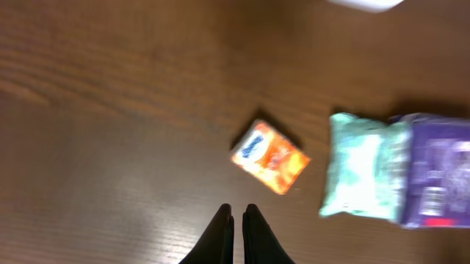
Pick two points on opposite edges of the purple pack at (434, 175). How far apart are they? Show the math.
Physical size ≈ 12.4 cm
Endpoints: (434, 115), (434, 226)
Size in pixels = 226 - 115 = 111 px
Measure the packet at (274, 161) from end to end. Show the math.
Physical size ≈ 7.3 cm
Endpoints: (243, 137), (296, 178)
Size in pixels = √((296 - 243)² + (178 - 137)²) = 67 px
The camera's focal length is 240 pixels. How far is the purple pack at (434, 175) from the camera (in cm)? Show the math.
Depth = focal length × physical size / size in pixels = 240 × 12.4 / 111 = 26.8 cm
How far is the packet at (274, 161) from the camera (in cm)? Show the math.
Depth = focal length × physical size / size in pixels = 240 × 7.3 / 67 = 26.1 cm
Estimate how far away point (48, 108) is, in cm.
25.0
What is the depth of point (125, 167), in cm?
26.7
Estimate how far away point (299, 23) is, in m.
0.278
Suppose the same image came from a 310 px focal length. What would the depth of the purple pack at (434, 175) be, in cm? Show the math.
Depth = focal length × physical size / size in pixels = 310 × 12.4 / 111 = 34.6 cm
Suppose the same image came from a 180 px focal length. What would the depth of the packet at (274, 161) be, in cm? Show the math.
Depth = focal length × physical size / size in pixels = 180 × 7.3 / 67 = 19.6 cm
